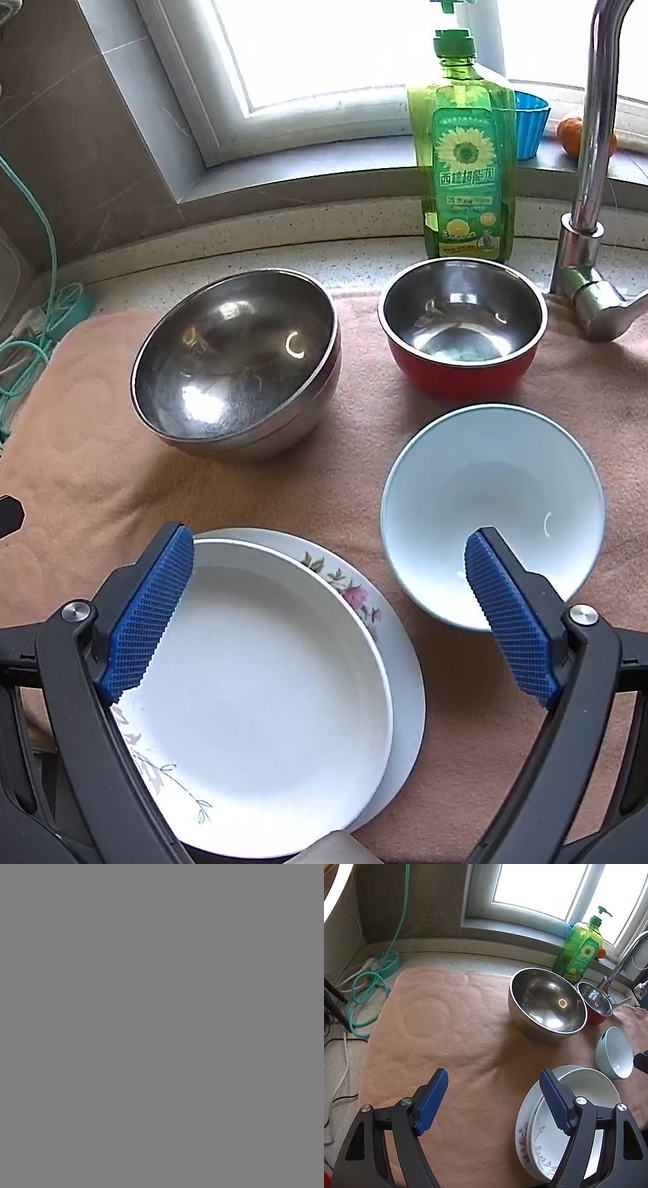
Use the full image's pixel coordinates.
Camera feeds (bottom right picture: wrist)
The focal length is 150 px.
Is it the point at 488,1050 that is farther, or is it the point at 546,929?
the point at 546,929

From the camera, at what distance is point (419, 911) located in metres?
0.317

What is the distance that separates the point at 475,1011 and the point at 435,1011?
0.074 m

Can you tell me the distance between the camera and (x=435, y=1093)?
8.8cm

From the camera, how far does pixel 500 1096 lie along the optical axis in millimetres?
209

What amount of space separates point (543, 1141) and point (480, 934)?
0.503 metres

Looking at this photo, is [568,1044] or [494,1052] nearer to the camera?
[494,1052]

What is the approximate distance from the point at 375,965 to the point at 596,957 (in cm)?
74.9

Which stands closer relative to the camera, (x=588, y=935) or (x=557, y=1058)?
(x=557, y=1058)

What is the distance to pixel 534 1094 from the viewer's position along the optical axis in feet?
0.617

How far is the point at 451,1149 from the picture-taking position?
15.7 centimetres

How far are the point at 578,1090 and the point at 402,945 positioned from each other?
0.586 metres

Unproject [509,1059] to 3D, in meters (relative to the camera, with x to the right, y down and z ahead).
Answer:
(0.038, 0.054, 0.241)

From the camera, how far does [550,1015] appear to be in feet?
0.865

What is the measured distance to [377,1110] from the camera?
65mm

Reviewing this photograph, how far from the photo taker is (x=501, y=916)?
435 millimetres

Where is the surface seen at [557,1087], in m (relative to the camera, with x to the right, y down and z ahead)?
(0.044, 0.039, 0.083)
